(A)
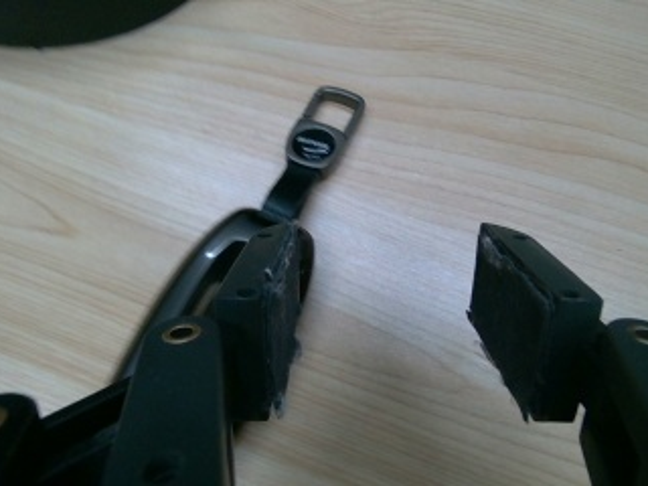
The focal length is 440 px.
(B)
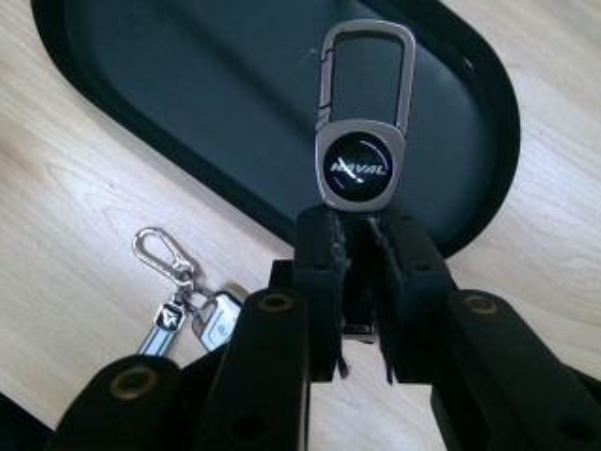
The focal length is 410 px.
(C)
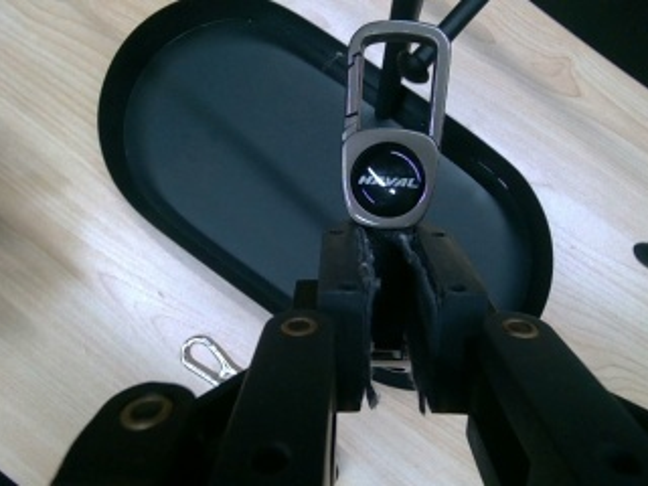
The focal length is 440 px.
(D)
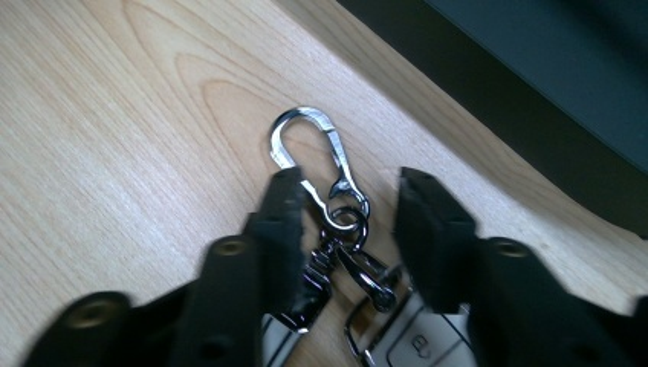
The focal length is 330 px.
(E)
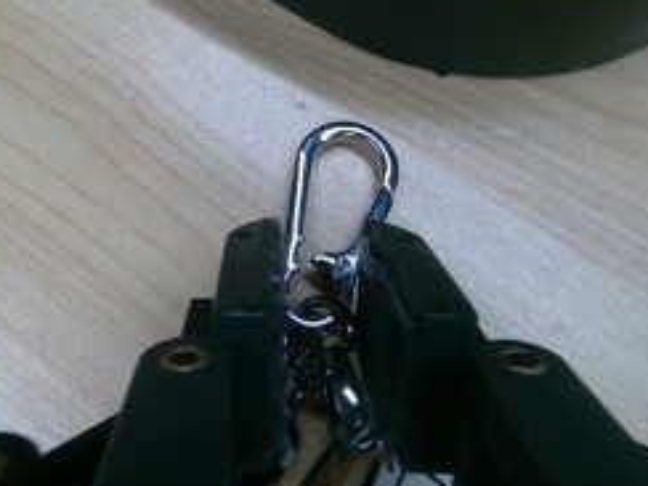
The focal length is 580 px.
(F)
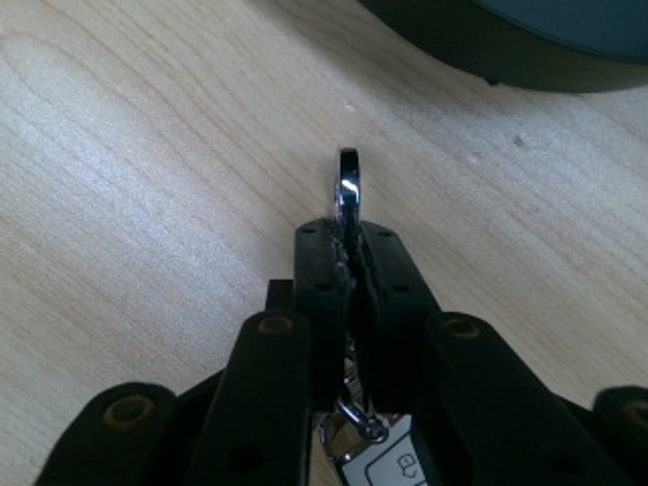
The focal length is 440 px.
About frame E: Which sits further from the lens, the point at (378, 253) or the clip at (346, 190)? clip at (346, 190)
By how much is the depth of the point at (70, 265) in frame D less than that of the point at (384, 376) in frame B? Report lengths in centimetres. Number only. 14.9
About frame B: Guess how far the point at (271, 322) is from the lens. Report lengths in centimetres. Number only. 6.8
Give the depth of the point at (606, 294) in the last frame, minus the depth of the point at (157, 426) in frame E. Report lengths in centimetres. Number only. 5.6
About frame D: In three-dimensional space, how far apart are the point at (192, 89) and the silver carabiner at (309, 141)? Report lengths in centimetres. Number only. 4.6
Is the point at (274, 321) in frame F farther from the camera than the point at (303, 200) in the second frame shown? No.
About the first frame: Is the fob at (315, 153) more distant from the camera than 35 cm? No.
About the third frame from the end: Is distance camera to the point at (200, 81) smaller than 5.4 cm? No.
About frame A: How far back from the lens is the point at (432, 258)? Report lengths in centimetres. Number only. 15.3
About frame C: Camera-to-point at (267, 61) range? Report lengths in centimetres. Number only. 29.3
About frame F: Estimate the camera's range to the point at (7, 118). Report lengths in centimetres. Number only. 10.1
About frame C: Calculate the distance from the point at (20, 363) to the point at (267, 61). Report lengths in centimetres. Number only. 25.7
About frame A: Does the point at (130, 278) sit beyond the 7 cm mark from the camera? Yes.
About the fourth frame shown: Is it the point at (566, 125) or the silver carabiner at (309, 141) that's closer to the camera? point at (566, 125)
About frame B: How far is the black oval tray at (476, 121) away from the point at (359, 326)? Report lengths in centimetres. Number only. 19.9
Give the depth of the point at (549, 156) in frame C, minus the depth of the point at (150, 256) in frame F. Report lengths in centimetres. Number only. 17.2
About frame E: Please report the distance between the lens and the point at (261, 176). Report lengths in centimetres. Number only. 12.5
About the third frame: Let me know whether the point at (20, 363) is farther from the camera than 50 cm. No.
